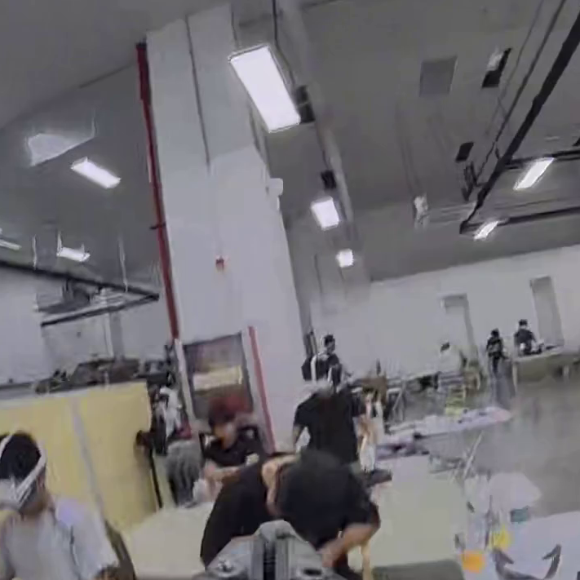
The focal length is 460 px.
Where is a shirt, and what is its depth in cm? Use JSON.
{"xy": [327, 417], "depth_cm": 311.8}
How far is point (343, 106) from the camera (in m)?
6.623
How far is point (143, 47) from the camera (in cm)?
459.6
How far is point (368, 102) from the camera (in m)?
6.566
